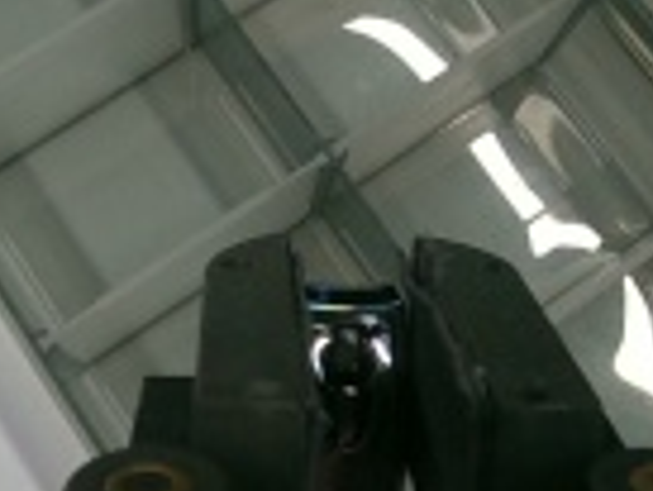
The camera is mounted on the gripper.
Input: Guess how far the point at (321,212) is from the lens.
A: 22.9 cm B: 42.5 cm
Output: A
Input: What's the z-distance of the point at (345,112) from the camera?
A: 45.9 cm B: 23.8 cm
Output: B
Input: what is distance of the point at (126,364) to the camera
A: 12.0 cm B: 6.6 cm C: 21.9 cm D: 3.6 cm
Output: C
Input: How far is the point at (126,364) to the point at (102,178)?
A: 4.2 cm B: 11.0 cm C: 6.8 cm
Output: A
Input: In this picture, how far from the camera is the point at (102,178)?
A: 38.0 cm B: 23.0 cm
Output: B
